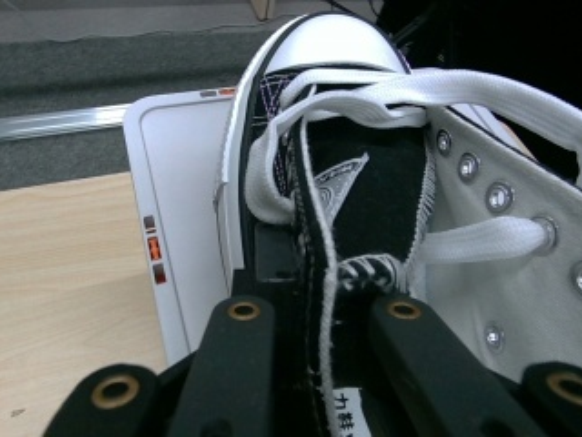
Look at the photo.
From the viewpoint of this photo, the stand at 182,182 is 204 millimetres away.
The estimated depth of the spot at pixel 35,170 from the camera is 1106 millimetres.
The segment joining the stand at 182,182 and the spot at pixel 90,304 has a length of 191 millimetres.
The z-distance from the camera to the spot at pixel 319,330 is 78 millimetres.
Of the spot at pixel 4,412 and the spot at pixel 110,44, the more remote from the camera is the spot at pixel 110,44.
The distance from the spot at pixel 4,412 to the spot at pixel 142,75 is 1346 millimetres.
